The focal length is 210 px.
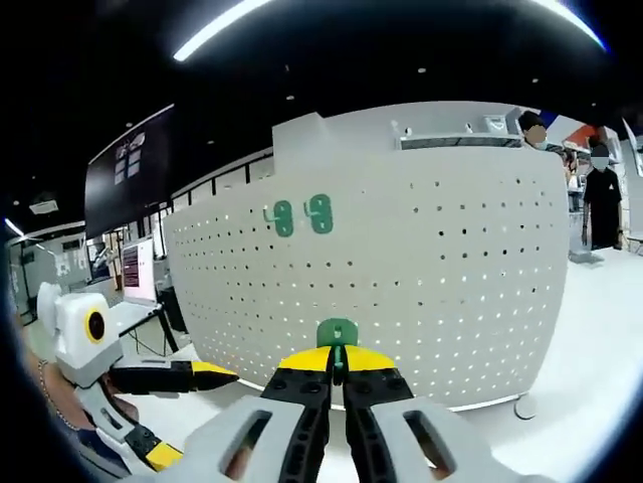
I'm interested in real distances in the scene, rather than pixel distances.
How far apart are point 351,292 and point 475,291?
147 millimetres

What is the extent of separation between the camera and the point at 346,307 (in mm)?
250

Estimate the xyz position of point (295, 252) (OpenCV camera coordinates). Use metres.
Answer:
(-0.047, 0.007, 0.260)

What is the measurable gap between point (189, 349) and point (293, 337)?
45.0cm

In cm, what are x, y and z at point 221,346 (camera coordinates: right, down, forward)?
(-22.9, 20.4, 35.6)

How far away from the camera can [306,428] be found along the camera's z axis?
0.045 m

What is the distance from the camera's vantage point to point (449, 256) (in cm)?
20.2

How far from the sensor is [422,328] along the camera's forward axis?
0.224 m

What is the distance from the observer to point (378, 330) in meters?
0.242

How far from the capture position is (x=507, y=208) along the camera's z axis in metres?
0.171

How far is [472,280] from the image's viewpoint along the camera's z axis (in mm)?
197

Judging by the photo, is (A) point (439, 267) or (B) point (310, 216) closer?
(A) point (439, 267)

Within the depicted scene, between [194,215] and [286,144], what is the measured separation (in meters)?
2.830

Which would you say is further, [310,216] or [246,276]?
[246,276]

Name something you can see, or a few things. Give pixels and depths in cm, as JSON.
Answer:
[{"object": "green hook", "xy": [337, 331], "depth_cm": 12.5}, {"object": "pegboard", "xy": [452, 282], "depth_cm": 20.5}]

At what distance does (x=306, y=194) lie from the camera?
243mm

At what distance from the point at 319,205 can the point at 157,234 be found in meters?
5.541

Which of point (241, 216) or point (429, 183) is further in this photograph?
point (241, 216)
